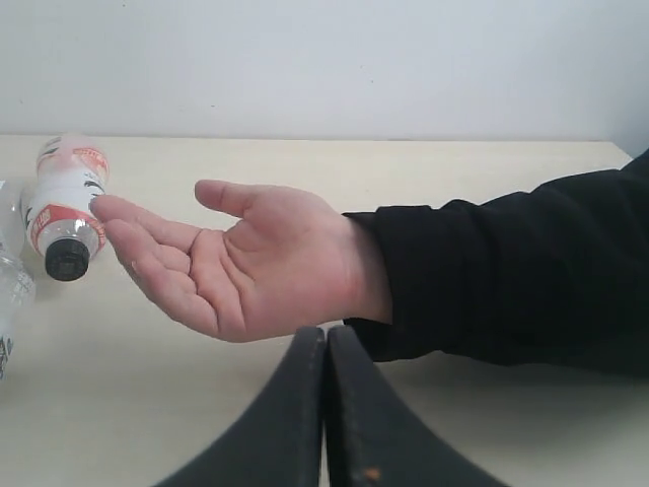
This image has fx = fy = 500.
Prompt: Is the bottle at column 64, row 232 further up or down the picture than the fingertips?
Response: Up

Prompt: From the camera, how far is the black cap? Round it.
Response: ~15in

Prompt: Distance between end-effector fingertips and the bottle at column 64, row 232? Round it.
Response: ~14in

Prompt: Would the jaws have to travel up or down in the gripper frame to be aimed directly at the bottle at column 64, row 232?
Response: Down

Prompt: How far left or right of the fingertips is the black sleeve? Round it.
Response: Right 4in

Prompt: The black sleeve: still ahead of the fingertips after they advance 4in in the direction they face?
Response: Yes

